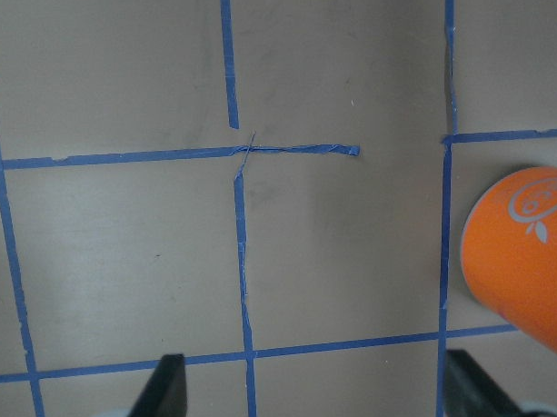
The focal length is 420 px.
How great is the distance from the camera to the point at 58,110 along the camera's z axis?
428mm

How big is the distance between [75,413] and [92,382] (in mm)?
43

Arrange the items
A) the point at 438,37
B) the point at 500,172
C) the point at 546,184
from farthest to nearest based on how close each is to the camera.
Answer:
the point at 500,172 → the point at 438,37 → the point at 546,184

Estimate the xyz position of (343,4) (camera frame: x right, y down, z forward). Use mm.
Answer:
(67, -213, 439)

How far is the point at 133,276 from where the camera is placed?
463mm

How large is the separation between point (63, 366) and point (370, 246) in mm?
371

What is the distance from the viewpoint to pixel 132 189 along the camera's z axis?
0.448 meters

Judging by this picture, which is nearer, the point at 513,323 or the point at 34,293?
the point at 513,323

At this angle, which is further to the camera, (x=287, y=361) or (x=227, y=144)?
(x=287, y=361)

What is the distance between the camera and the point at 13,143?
0.429 meters

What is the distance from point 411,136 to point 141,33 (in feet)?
0.999

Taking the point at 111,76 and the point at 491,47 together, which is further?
the point at 491,47

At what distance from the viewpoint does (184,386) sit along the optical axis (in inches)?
5.79

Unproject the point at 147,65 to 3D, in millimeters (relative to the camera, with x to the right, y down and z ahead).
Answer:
(-133, -145, 430)

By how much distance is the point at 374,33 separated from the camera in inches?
17.60

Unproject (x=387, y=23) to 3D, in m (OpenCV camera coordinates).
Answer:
(0.116, -0.197, 0.447)

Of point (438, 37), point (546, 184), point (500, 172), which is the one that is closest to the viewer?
point (546, 184)

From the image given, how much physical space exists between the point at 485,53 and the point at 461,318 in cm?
30.8

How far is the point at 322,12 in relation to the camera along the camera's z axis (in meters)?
0.439

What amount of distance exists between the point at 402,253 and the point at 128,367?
0.339 m

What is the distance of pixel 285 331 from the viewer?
0.490m

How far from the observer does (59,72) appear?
0.423 meters

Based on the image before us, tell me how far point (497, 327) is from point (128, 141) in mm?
483
